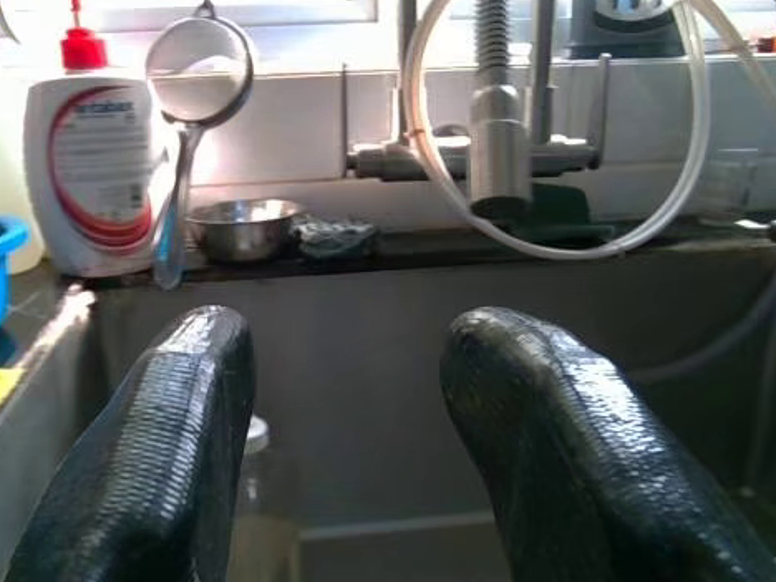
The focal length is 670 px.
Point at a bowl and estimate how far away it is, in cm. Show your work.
Location: (234, 232)
Endpoints: (193, 234), (291, 228)
Apparent size = √((291 − 193)² + (234 − 228)²) = 98 px
Real size ≈ 6.4 cm
Distance from the camera = focal length × real size / apparent size = 670 × 6.4 / 98 = 43.8 cm
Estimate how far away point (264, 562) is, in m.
0.37
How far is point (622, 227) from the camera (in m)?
0.48
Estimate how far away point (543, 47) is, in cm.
42.7
